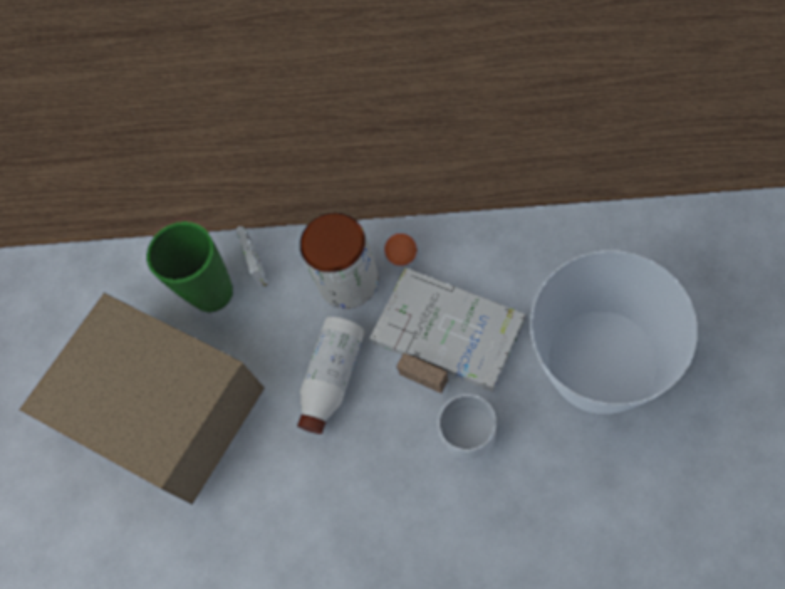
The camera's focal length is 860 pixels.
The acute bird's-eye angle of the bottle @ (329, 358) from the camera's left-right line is 73 deg.
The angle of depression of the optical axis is 65 deg.
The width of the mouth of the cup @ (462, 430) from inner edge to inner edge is 5.9 centimetres.
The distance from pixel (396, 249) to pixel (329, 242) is 10.0 centimetres.
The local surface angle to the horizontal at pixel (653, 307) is 78 deg.
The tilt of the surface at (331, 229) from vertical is 90 deg.
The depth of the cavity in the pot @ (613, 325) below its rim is 11.3 centimetres.
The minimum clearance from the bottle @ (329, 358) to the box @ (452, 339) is 0.8 centimetres.
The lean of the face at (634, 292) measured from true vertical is 12 deg.
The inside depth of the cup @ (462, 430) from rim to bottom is 4.1 centimetres.
